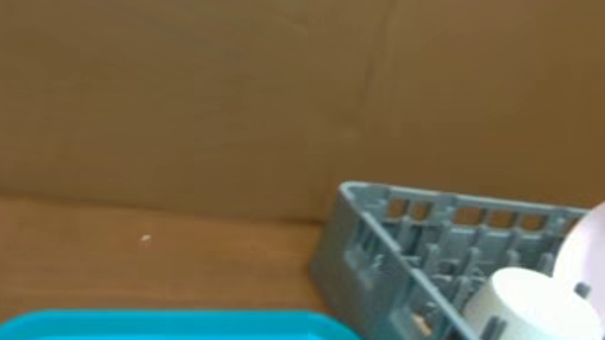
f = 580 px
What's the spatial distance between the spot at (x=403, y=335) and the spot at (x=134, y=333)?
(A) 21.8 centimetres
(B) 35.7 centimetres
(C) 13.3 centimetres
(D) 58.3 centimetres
(A)
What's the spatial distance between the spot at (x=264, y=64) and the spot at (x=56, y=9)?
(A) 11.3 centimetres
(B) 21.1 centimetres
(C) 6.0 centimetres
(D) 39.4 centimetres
(B)
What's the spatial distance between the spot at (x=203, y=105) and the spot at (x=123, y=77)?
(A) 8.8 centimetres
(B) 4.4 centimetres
(A)
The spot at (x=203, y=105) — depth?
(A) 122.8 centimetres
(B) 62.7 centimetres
(B)
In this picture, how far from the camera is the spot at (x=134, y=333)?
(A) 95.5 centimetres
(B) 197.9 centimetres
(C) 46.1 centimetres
(C)
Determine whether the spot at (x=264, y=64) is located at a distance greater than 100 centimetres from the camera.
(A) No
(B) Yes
(A)
